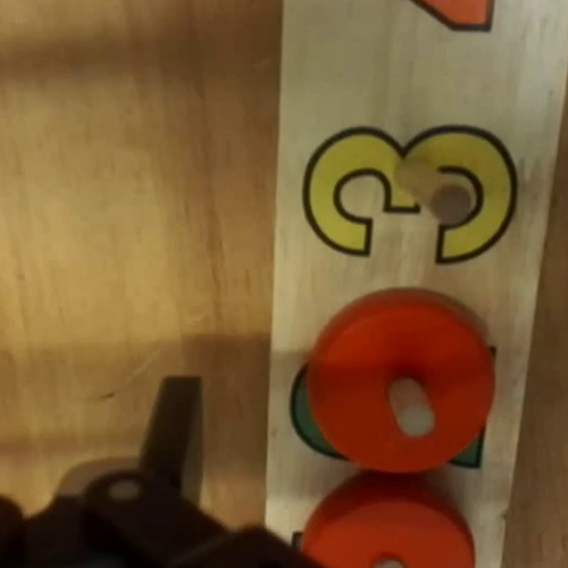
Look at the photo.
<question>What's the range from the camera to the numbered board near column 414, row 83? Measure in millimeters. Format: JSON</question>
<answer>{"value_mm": 166}</answer>
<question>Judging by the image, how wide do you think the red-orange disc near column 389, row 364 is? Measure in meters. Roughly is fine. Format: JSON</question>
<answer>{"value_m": 0.04}</answer>
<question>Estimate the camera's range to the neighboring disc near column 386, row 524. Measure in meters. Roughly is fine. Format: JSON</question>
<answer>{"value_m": 0.17}</answer>
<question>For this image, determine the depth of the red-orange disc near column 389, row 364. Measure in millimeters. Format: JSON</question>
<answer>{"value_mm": 169}</answer>
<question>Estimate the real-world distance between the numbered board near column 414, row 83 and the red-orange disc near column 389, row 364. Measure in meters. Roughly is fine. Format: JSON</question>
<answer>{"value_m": 0.06}</answer>
